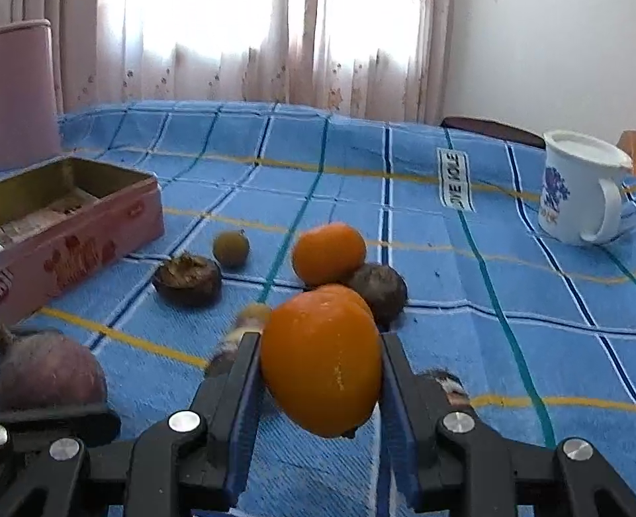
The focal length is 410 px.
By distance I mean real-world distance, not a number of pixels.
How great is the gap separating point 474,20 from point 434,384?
2.697m

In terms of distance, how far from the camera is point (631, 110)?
166.4 cm

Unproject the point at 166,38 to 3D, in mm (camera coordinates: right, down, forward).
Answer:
(-498, -714, 1123)

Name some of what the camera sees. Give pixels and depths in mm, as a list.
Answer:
- pink box (47,247): 213 mm
- counter (578,380): 184 mm
- mug (578,188): 322 mm

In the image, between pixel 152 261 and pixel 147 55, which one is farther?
pixel 147 55

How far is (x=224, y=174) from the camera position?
44.2 centimetres

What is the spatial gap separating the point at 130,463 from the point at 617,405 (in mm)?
222

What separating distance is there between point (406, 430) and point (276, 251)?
23.1 cm

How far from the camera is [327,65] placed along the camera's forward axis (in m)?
1.656

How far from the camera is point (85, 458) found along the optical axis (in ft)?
0.214

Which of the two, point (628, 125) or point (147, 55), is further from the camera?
point (628, 125)

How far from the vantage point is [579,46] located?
1.743m

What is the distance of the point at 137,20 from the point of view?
0.990 metres

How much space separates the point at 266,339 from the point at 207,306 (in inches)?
5.38

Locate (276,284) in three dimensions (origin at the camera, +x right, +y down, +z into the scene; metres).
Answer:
(-0.026, 0.017, 0.261)

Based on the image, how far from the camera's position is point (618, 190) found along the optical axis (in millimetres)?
291

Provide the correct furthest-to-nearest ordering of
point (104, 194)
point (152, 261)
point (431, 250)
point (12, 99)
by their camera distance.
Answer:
1. point (12, 99)
2. point (104, 194)
3. point (431, 250)
4. point (152, 261)

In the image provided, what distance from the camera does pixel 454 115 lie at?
242.4cm
